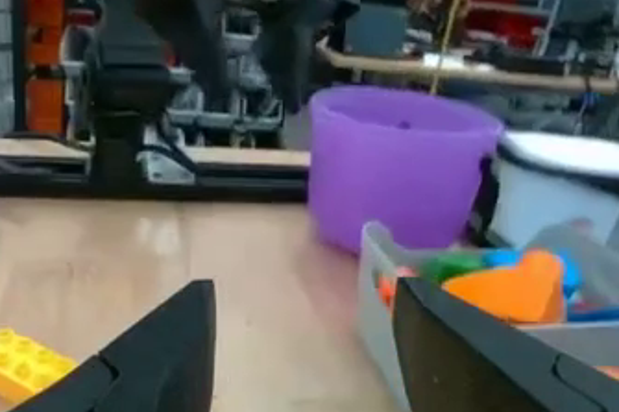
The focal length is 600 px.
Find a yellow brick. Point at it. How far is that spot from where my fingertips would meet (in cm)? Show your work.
Where the fingertips would meet: at (303, 300), depth ≈ 10.9 cm
Yellow brick: at (13, 368), depth ≈ 34.2 cm
Forward = object depth − fingertip depth = 34.2 − 10.9 = 23.3 cm
Right of the fingertips ≈ -14.3 cm
Down from the fingertips ≈ 7.9 cm
Total distance = √(forward² + right² + down²) = √(23.3² + (-14.3)² + 7.9²) = 28.5 cm
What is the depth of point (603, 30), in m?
3.12
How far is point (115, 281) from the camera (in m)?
0.48
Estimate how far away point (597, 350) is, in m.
0.35
